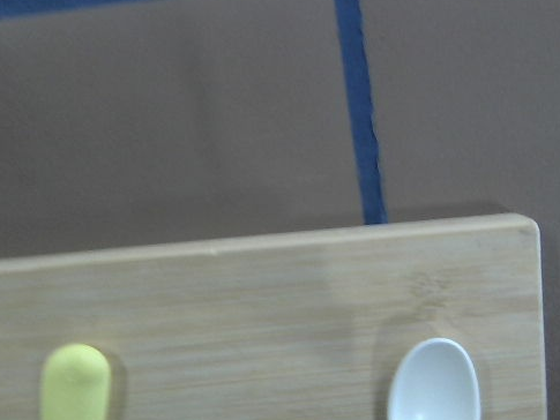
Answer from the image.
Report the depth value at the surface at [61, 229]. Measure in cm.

~21.0 cm.

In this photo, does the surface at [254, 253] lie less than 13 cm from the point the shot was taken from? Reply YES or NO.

NO.

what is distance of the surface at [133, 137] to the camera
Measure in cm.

~20.6 cm.

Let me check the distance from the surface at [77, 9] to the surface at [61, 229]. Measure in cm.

~8.2 cm.

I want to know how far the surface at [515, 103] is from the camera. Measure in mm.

~202 mm.

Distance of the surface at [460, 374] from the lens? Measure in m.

~0.194 m.

